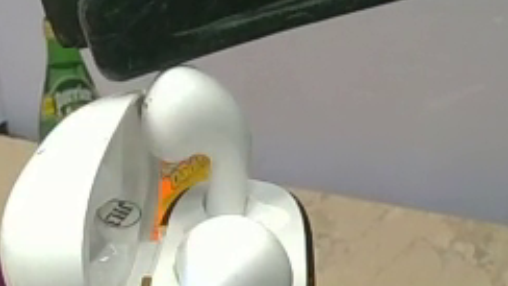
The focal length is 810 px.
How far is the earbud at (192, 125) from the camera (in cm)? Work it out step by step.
Actual size: about 2.1 cm
Edge pixels: (152, 82), (247, 184)
Apparent size = sqrt((247 - 152)^2 + (184 - 82)^2) = 139 px
Distance from the camera = focal length * actual size / apparent size = 810 * 2.1 / 139 = 12.2 cm
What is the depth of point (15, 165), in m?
0.848
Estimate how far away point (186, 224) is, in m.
0.123
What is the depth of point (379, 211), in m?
0.744
